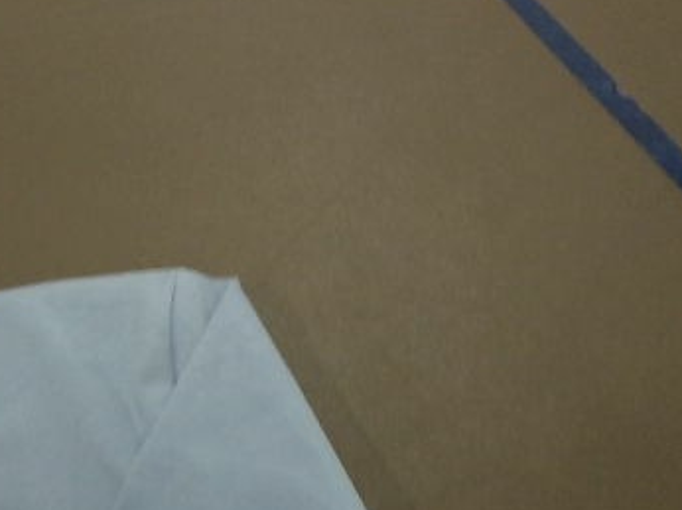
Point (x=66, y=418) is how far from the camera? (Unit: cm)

28.6 centimeters.

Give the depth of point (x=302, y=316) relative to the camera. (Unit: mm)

298 millimeters.

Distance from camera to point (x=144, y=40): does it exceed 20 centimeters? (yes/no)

Yes.

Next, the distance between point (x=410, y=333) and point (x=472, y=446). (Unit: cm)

4.2 centimeters.

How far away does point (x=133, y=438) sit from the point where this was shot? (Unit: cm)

27.9 centimeters.

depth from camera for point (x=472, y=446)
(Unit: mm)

264 millimeters.

